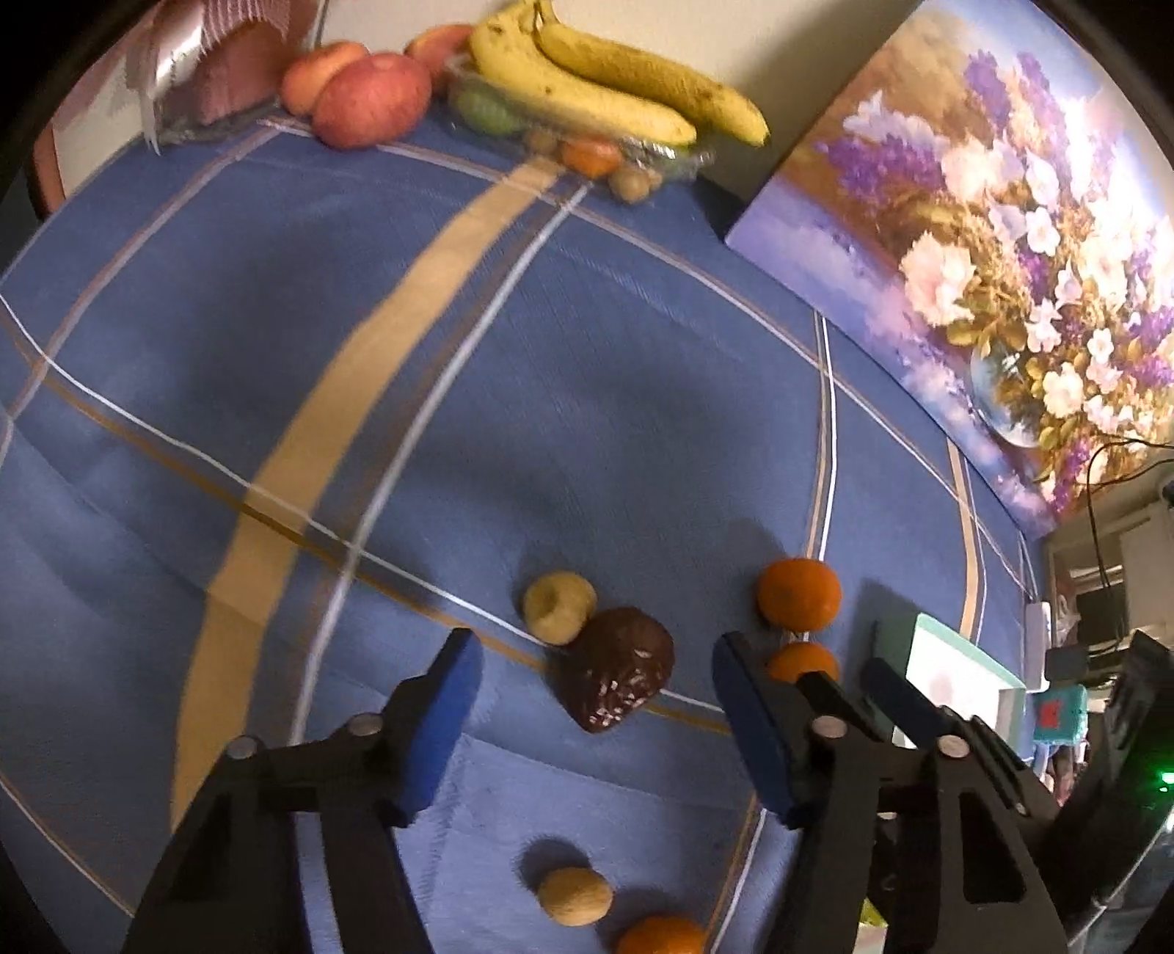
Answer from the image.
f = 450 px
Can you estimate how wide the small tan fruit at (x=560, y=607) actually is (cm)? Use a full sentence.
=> Width-wise, the small tan fruit at (x=560, y=607) comes in at 2 centimetres.
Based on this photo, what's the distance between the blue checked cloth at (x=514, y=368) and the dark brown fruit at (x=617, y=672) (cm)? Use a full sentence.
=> The straight-line distance between the blue checked cloth at (x=514, y=368) and the dark brown fruit at (x=617, y=672) is 13 centimetres.
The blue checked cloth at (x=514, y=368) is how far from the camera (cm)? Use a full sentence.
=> Looking through the camera, the blue checked cloth at (x=514, y=368) is about 18 centimetres away.
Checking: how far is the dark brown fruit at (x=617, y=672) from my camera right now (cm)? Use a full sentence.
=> Measured from the camera, the dark brown fruit at (x=617, y=672) is 14 centimetres away.
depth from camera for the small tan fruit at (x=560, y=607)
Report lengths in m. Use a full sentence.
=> The depth of the small tan fruit at (x=560, y=607) is 0.14 metres.
